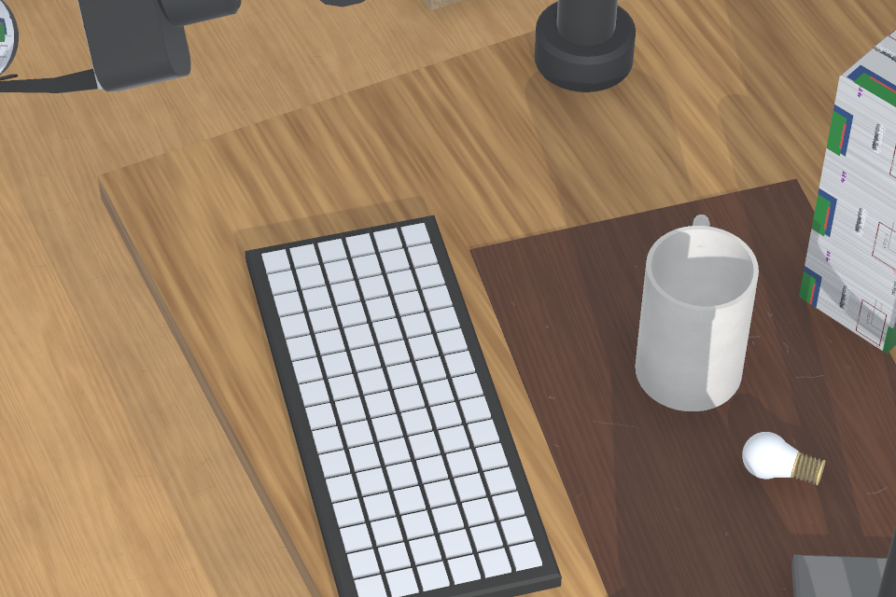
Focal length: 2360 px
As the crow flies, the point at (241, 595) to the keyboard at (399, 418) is 0.80 m.
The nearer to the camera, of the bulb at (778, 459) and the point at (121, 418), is the bulb at (778, 459).
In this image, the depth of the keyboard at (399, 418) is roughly 1.48 m.
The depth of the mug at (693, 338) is 1.44 m.
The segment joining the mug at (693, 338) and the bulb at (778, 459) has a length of 0.09 m.
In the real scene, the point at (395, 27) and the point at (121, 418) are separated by 0.63 m, point to point.
